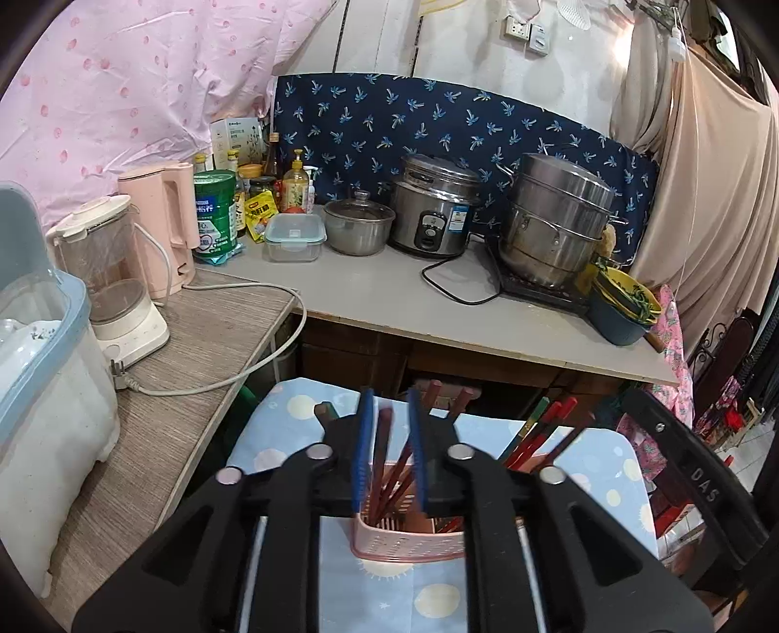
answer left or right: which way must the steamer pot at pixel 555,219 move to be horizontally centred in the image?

Left

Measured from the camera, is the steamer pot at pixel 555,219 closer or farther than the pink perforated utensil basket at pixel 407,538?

Farther

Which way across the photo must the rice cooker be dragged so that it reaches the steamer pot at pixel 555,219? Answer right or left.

Right

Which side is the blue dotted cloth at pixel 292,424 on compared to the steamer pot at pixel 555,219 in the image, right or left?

Left

